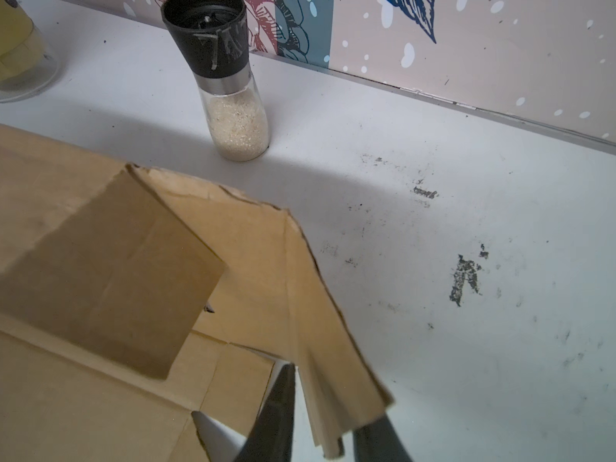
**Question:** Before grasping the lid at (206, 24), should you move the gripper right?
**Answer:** No

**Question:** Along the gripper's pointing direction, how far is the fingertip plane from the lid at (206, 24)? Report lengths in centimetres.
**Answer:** 18.2 cm

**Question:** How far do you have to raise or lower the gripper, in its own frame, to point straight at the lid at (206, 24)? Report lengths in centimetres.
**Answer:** Up by 12.8 cm

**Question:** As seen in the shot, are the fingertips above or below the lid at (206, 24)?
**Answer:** Below

